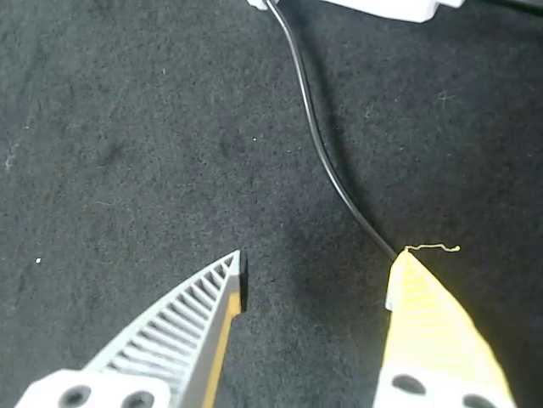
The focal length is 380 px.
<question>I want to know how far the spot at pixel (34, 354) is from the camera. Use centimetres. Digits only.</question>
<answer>18.0</answer>
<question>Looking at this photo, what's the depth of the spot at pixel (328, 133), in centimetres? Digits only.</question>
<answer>14.5</answer>
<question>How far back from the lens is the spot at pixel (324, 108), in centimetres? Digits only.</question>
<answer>14.6</answer>
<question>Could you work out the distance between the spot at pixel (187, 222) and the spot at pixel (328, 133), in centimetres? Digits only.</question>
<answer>6.8</answer>
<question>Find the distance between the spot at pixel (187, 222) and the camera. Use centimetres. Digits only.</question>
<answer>16.0</answer>
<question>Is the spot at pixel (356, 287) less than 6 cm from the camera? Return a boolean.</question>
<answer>False</answer>
